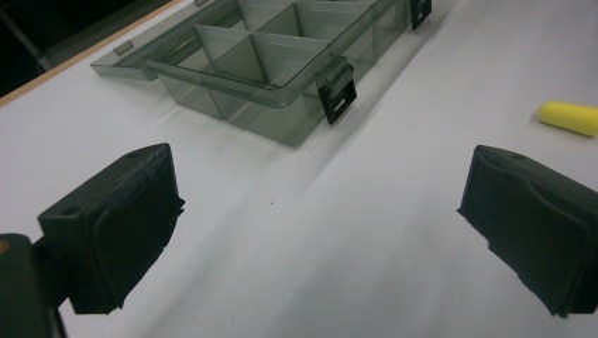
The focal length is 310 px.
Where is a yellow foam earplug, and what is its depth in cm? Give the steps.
Position in the image: (571, 116)
Edge pixels: (567, 128), (571, 104)
Size in pixels = √((571 − 567)² + (128 − 104)²) = 24 px
True size ≈ 1.1 cm
Depth = focal length × true size / size in pixels = 310 × 1.1 / 24 = 14.2 cm
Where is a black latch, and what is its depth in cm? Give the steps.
Position in the image: (337, 92)
Edge pixels: (331, 63), (342, 111)
Size in pixels = √((342 − 331)² + (111 − 63)²) = 49 px
True size ≈ 2.9 cm
Depth = focal length × true size / size in pixels = 310 × 2.9 / 49 = 18.3 cm
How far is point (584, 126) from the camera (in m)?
0.139
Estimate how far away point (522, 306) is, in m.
0.104
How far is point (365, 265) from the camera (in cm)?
12.6
